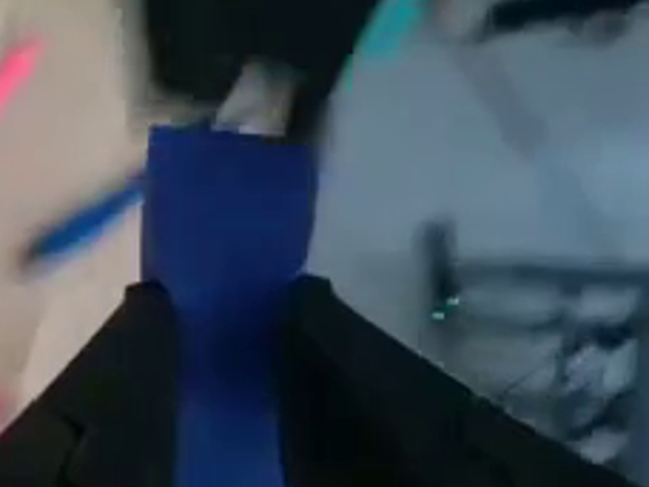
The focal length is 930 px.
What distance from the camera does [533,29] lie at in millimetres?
3385

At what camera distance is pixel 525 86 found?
10.914ft

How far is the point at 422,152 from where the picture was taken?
104.25 inches

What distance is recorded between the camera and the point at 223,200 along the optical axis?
0.10 metres

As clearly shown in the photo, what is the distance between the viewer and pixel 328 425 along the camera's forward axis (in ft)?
0.27

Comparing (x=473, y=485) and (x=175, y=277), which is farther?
(x=175, y=277)

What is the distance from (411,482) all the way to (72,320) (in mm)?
292

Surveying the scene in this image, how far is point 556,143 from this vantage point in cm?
357.1

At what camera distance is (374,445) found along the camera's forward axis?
0.240 feet

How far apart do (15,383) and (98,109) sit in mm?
109

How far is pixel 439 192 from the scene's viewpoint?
273.9 cm

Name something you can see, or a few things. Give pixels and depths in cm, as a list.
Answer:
- blue eraser (229, 260): 10.4 cm

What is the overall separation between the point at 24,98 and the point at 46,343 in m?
0.09

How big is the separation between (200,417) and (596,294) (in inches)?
111.09

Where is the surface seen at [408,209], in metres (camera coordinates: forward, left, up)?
(2.581, -0.210, 0.097)

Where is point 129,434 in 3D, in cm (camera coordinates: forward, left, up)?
(6.8, 1.5, -1.4)
